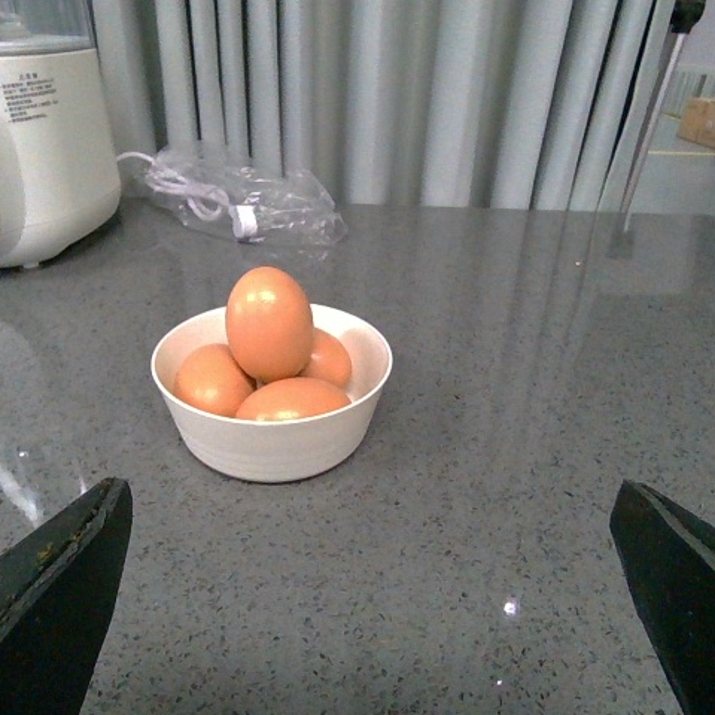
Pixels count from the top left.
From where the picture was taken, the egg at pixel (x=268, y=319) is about 28 centimeters away.
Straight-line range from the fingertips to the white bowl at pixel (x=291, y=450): 16 centimeters.
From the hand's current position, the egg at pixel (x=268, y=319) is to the left.
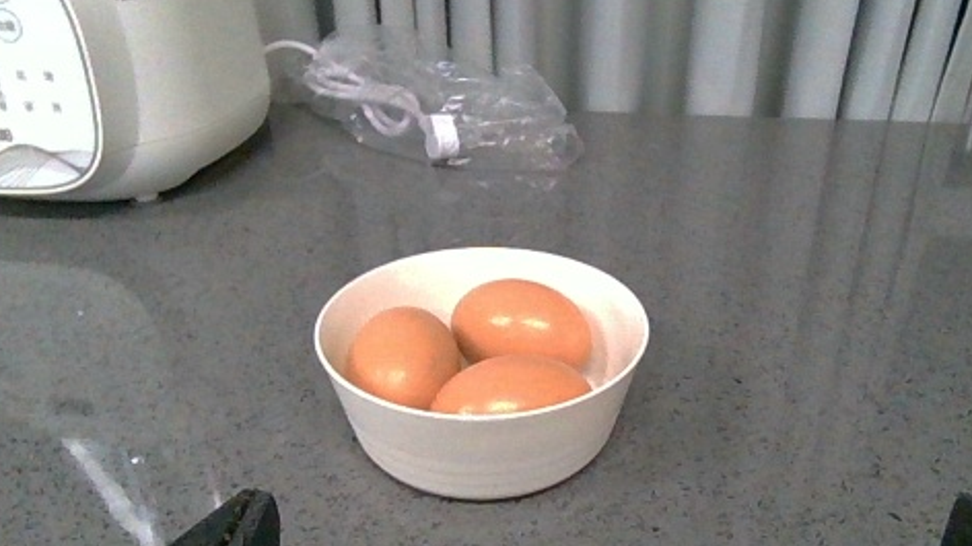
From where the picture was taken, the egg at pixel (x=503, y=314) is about 32 centimeters away.
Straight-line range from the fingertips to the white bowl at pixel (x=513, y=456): 16 centimeters.
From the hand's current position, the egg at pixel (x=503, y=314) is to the left.
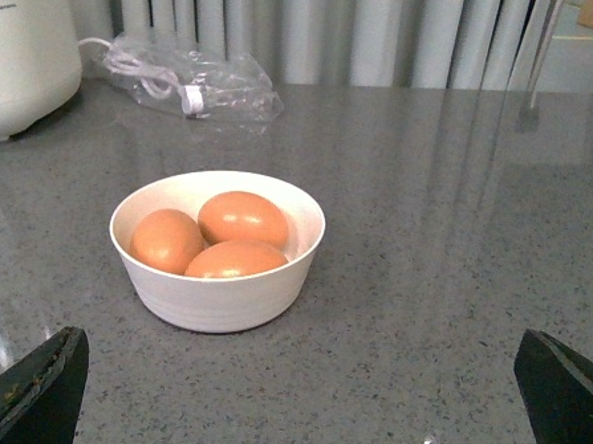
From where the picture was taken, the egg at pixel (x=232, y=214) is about 32 centimeters away.
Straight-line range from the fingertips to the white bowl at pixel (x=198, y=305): 16 centimeters.
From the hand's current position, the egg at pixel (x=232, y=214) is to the left.
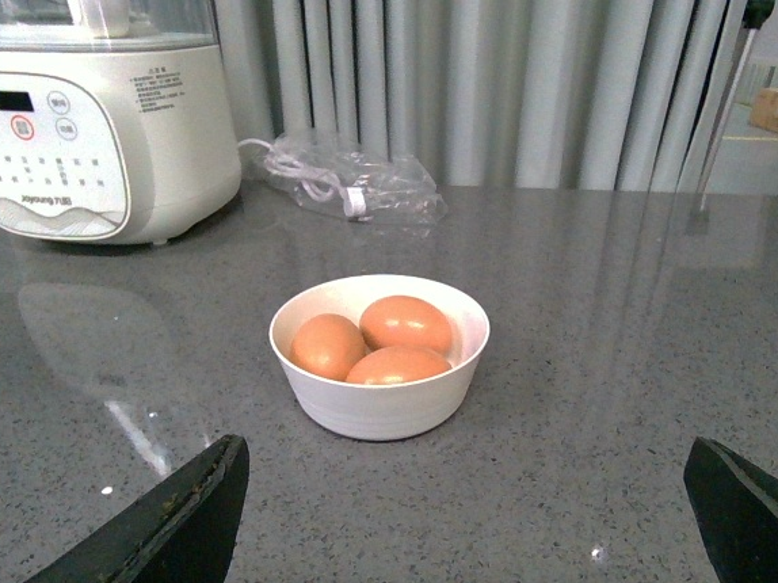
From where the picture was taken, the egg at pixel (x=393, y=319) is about 32 centimeters away.
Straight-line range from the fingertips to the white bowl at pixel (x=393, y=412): 16 centimeters.
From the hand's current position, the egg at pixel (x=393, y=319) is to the left.
